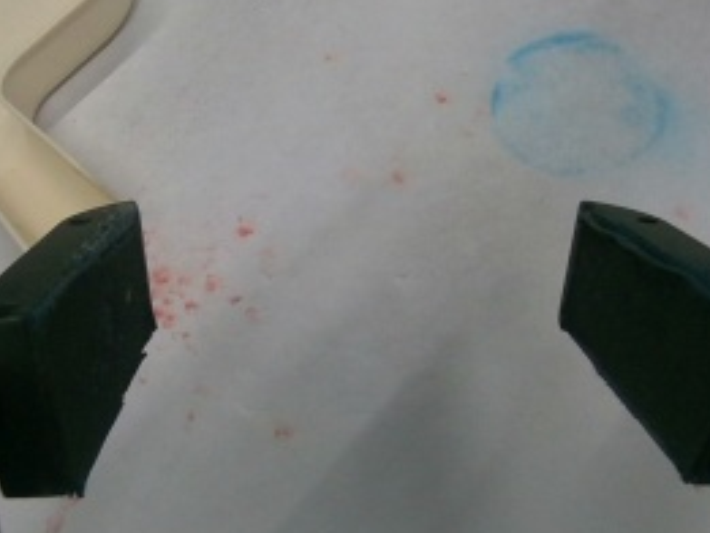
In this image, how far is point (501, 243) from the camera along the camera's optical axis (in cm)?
15.3

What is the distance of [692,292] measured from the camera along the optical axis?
0.257ft

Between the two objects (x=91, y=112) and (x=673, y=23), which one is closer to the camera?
(x=673, y=23)

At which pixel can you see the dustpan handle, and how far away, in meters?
[6, 167], 0.199 meters

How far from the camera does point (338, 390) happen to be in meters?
0.144

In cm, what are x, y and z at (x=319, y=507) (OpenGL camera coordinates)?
(-0.8, -5.5, -13.3)

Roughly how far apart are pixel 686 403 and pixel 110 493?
12.8cm

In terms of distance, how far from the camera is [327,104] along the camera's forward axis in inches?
7.24

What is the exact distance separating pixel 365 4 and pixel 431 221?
0.288 ft

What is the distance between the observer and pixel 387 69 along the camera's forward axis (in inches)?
7.31

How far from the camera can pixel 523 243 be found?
0.499 ft

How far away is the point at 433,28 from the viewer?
0.622 ft

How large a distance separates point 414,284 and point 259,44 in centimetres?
10.5

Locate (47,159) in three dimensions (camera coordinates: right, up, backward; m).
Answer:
(-0.105, 0.037, -0.196)

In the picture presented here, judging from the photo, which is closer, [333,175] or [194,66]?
[333,175]

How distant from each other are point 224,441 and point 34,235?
9.7 cm

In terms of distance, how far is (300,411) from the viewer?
0.471ft

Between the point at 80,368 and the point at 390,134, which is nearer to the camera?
the point at 80,368
